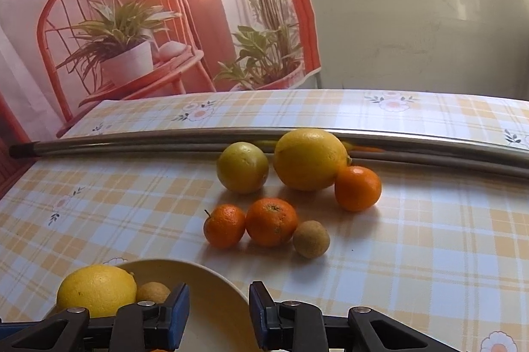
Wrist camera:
Rotating the picture 90 degrees counterclockwise, which would sit farther left, the yellow citrus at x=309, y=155 or the small brown fruit at x=311, y=238?
(A) the small brown fruit
(B) the yellow citrus
(B) the yellow citrus
Does the yellow citrus need a smaller clear spot on the shelf than the small brown fruit at x=311, y=238 before the robot sets it down?
(A) no
(B) yes
(A) no
